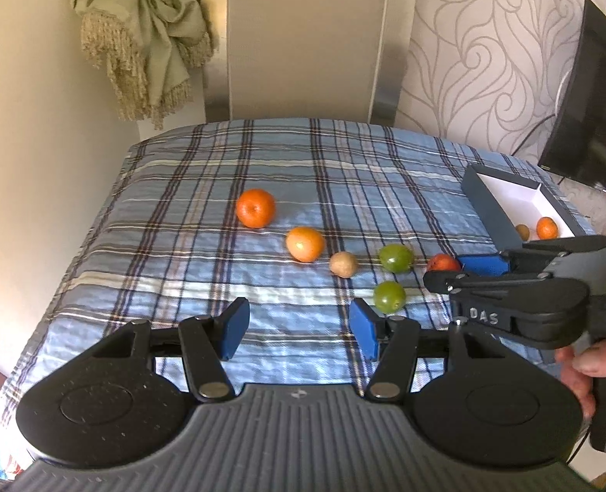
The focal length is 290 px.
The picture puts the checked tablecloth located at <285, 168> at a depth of 14.8 inches.
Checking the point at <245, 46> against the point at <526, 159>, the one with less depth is the point at <245, 46>.
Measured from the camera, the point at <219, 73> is 18.1 inches away.
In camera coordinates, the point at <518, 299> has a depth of 4.4 inches.
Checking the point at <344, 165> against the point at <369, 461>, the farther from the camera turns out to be the point at <344, 165>.
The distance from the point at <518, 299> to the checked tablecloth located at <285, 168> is 12.7 inches.
